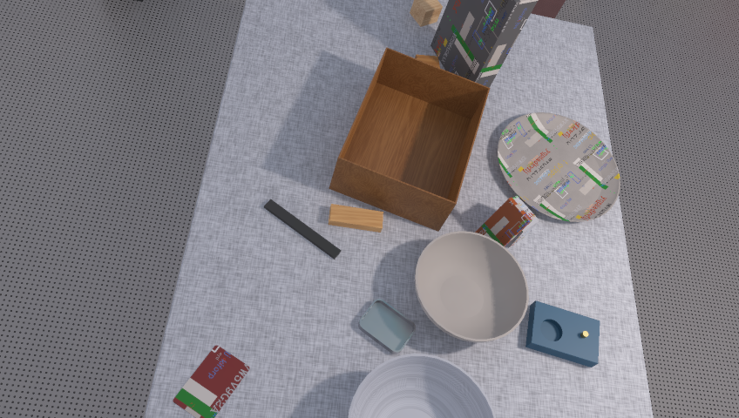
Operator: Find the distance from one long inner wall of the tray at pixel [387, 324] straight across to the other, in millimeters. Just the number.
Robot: 48
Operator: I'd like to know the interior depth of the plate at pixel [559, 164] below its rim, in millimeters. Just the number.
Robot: 13
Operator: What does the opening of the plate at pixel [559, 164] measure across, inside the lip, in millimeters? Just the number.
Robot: 214
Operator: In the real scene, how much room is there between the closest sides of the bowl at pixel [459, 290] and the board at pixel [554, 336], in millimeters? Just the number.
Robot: 30
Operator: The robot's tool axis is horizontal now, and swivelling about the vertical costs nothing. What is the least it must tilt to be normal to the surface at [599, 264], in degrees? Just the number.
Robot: 90
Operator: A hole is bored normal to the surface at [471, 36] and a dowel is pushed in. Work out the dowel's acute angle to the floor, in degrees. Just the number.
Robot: 0
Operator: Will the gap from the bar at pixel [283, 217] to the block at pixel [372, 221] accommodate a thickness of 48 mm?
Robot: no
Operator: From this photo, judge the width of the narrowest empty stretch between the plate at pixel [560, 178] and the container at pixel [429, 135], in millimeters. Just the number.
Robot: 50
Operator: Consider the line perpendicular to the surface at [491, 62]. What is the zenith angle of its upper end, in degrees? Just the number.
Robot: 90
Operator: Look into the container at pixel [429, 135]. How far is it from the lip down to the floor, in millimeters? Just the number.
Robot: 82
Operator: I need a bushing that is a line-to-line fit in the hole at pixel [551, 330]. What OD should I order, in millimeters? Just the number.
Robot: 33
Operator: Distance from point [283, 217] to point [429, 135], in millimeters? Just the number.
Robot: 294
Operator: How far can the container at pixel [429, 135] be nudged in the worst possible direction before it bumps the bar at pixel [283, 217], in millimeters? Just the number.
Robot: 75
